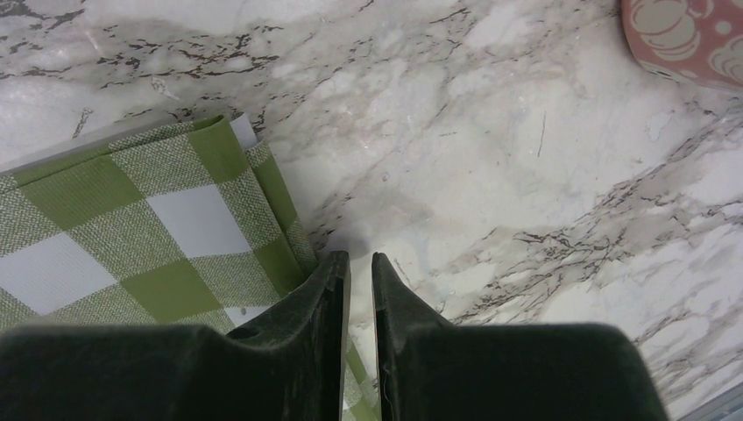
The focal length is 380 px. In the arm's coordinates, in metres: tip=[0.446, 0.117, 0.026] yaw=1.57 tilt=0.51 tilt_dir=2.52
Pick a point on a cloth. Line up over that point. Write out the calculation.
Cloth: at (132, 228)
Spot straight below the gripper: (355, 251)
Gap right in the image ≈ -0.071 m
Gap up in the image ≈ 0.030 m
Image right, in the arm's axes = (cos(yaw), sin(yaw)) = (cos(1.57), sin(1.57)) = (0.001, 1.000)
Image up, in the arm's axes = (-sin(yaw), cos(yaw)) = (-1.000, 0.001)
Move = gap right · image right + gap up · image up = -0.071 · (0.001, 1.000) + 0.030 · (-1.000, 0.001) = (-0.030, -0.071) m
Goal = tip + move = (0.446, 0.117) + (-0.030, -0.071) = (0.416, 0.046) m
Length of the move = √((-0.030)² + (-0.071)²) = 0.077 m
Lined up before moving (within 0.02 m)? 0.077 ≥ 0.02, so no
